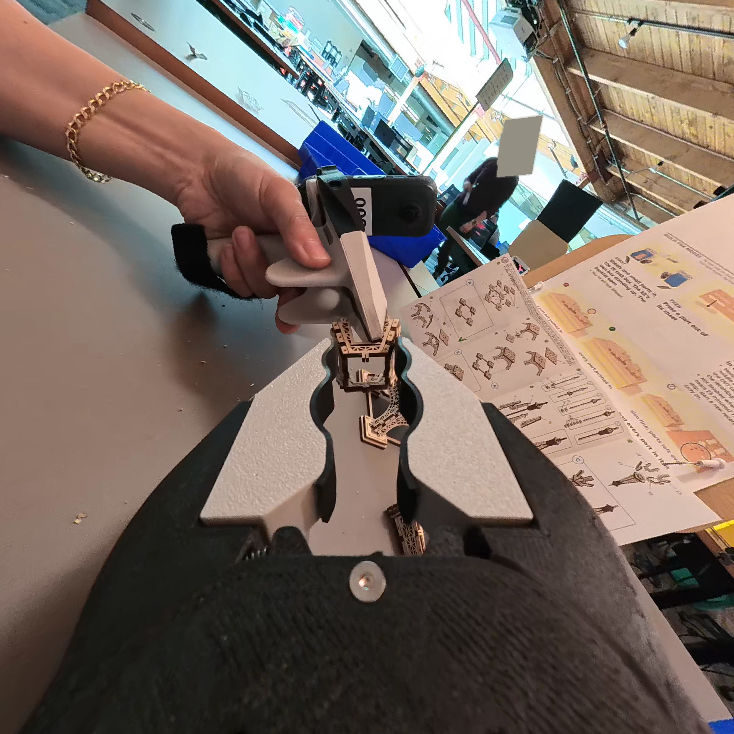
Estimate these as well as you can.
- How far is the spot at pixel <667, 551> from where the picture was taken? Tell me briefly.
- About 93.0 inches from the camera.
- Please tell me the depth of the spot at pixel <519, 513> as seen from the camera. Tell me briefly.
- About 2.5 inches.
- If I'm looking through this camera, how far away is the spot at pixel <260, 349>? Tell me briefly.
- Roughly 9.6 inches from the viewpoint.
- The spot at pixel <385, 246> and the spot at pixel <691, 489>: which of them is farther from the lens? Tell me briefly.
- The spot at pixel <385, 246> is further away.
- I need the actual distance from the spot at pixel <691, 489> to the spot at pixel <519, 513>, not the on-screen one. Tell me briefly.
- That's roughly 14.2 inches.
